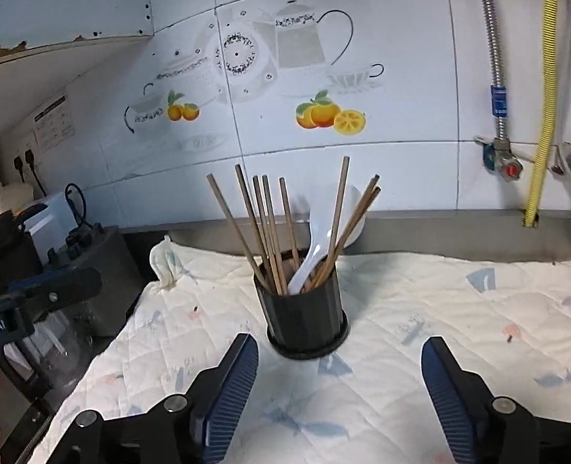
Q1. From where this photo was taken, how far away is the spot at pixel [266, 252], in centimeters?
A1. 43.4 centimeters

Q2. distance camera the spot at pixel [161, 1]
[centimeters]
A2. 41.1 centimeters

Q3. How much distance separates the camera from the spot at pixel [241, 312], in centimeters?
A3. 51.3 centimeters

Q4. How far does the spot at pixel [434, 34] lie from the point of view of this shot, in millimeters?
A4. 338 millimeters

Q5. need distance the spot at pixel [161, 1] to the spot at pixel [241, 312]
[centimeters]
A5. 54.4 centimeters

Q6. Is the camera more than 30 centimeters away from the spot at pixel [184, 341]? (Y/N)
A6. Y

